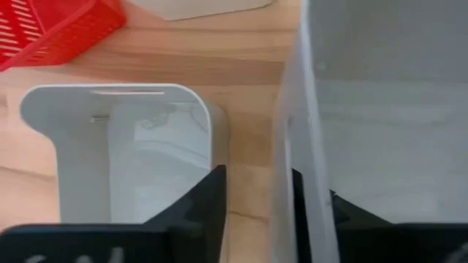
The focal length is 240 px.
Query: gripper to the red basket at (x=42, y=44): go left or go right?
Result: Left.
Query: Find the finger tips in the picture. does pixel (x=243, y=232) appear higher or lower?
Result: In the picture, pixel (x=243, y=232) appears lower than the finger tips.
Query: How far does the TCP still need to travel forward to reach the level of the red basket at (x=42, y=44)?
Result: Close to 4.2 inches.
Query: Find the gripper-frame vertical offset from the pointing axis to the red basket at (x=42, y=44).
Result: Go 2.2 inches up.
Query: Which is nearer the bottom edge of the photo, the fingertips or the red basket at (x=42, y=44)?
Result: The fingertips are nearer the bottom of the photo than the red basket at (x=42, y=44).
